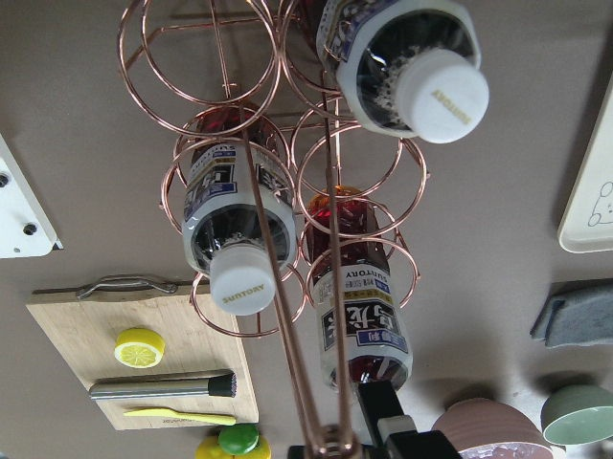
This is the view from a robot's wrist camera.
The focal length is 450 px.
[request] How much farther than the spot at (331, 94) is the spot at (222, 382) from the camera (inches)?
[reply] 10.3
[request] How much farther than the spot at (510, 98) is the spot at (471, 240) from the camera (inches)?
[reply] 4.3
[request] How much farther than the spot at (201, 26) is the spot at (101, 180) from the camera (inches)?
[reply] 3.4
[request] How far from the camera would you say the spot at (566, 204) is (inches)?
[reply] 18.5
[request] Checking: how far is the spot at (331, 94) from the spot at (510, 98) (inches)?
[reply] 6.4
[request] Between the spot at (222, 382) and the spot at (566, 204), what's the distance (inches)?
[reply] 18.7
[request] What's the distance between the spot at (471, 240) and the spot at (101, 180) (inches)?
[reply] 15.4
